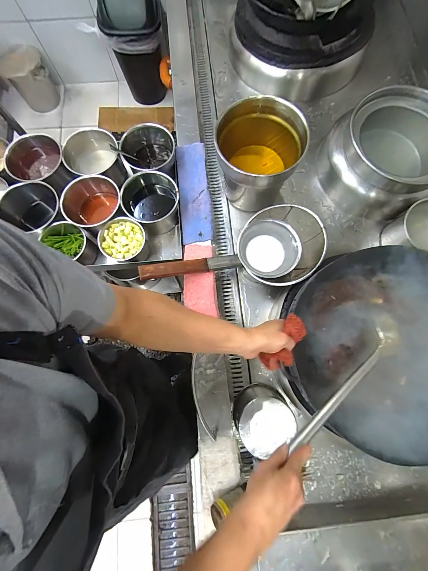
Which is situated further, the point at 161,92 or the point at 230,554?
the point at 161,92

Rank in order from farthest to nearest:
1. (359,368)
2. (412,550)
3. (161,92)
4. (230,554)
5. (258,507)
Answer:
(161,92) → (412,550) → (359,368) → (258,507) → (230,554)

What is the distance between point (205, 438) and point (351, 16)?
1.455 meters

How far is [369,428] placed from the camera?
1.504 ft

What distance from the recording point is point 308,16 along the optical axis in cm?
78.4

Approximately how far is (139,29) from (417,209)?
169.1 cm

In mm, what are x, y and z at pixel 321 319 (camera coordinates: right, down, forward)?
(249, 80, 547)

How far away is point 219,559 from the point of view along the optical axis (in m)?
0.278

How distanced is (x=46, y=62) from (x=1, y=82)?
0.319m

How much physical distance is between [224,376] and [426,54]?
4.736 feet

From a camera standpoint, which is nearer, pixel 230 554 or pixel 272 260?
pixel 230 554

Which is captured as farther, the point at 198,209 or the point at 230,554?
the point at 198,209

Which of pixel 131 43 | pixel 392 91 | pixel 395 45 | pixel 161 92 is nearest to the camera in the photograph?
pixel 392 91

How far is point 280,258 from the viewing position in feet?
2.248

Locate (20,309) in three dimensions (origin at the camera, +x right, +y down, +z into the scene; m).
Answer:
(-0.149, 0.018, 0.181)

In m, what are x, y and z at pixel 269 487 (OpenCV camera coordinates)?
(0.081, 0.291, 0.339)

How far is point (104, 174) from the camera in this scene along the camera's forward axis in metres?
0.671

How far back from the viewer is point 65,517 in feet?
0.735

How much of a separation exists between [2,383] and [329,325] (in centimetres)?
56.0

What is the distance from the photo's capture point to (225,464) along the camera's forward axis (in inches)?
21.07

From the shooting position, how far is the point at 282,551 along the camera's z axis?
53.6cm

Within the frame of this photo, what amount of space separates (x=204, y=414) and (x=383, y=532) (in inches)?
18.91

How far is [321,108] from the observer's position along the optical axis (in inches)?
35.99
